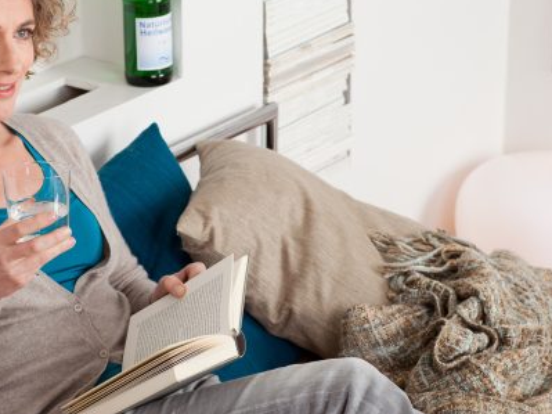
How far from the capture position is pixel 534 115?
3.92 meters

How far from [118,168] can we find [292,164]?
0.35 metres

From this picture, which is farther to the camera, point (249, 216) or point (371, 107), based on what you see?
point (371, 107)

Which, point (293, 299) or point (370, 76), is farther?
point (370, 76)

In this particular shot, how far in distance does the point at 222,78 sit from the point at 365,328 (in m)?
0.72

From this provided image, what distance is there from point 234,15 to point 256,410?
1125 millimetres

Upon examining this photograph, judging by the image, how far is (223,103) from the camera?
2939mm

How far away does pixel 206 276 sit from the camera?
215 cm

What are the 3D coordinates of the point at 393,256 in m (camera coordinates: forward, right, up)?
(2.63, 0.22, -0.09)

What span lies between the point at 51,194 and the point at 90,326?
356 millimetres

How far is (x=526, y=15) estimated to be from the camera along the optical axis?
12.6 feet

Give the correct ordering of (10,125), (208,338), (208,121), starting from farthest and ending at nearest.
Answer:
(208,121)
(10,125)
(208,338)

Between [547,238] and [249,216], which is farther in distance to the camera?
[547,238]

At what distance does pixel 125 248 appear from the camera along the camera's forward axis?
7.82 ft

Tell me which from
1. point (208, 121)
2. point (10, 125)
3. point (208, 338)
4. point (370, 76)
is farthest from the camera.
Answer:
point (370, 76)

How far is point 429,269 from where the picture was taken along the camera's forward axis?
259 cm

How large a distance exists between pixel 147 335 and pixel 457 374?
1.85 feet

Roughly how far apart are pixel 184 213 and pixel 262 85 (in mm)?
674

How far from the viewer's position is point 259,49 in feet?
9.86

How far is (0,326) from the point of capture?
82.2 inches

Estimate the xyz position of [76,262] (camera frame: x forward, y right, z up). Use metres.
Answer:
(2.23, -0.32, -0.09)

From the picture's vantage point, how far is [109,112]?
2.62 meters

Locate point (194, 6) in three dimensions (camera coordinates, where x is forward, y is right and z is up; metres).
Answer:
(2.79, -0.16, 0.40)
